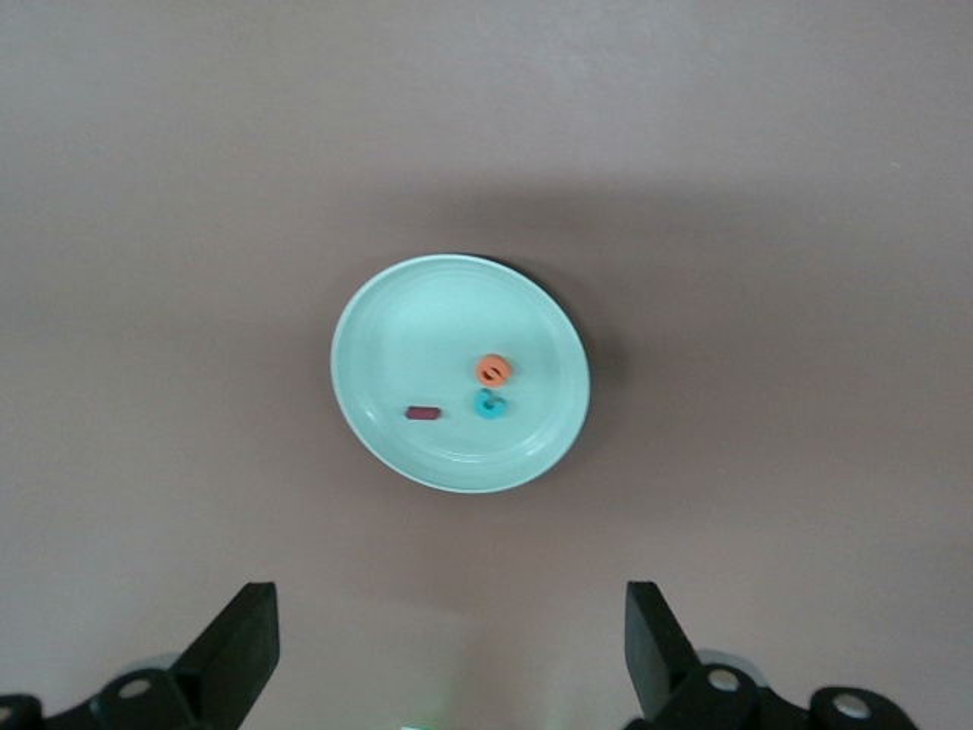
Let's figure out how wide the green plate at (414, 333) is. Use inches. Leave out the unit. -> 7.7
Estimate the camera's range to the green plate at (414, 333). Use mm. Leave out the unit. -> 455
